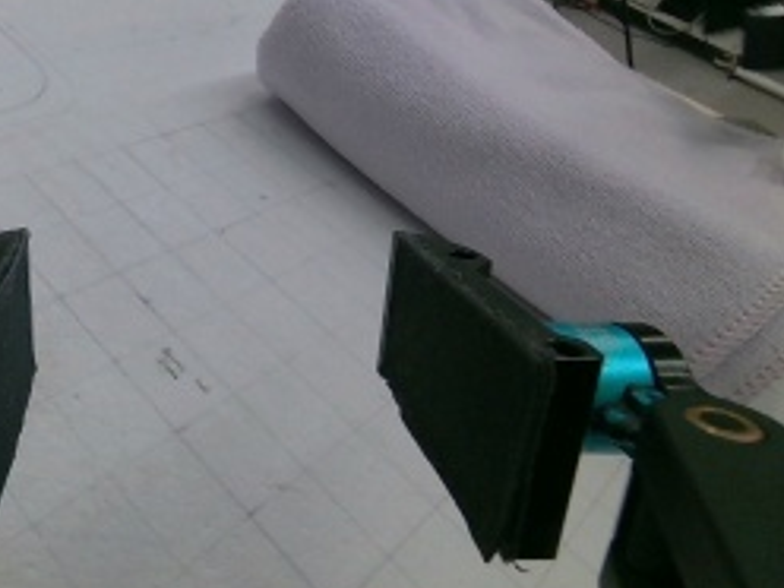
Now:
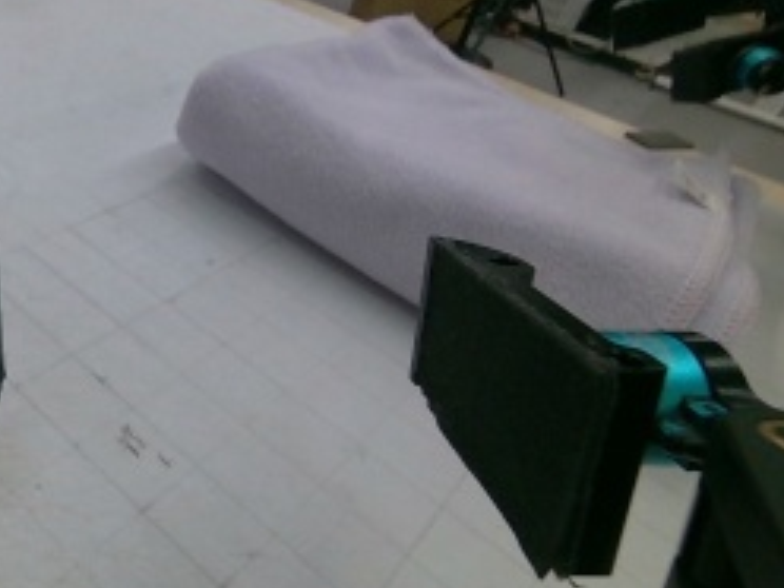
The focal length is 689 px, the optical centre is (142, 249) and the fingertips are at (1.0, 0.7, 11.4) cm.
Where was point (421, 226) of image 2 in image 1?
[497, 181]
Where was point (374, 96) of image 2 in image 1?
[468, 49]
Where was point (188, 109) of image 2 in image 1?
[269, 39]
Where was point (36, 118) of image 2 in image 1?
[97, 34]
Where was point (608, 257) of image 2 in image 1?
[702, 232]
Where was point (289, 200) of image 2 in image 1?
[357, 143]
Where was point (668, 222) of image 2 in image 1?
[768, 206]
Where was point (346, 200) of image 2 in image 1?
[420, 148]
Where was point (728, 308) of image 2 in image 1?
out of view
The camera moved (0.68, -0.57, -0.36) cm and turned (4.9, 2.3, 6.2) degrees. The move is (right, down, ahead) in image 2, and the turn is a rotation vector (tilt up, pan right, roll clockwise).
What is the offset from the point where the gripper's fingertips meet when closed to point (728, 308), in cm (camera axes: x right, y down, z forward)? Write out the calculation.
Match in image 1: out of view, so can't triangulate
Depth by eye ≈ 19.0 cm
Right of the camera ≈ 16.4 cm
Down from the camera ≈ 1.6 cm
Offset = (right, down, depth) - fingertips = (16.4, 1.6, 19.0) - (1.0, 0.7, 11.4) = (15.4, 0.9, 7.6) cm
Between the fingers? no
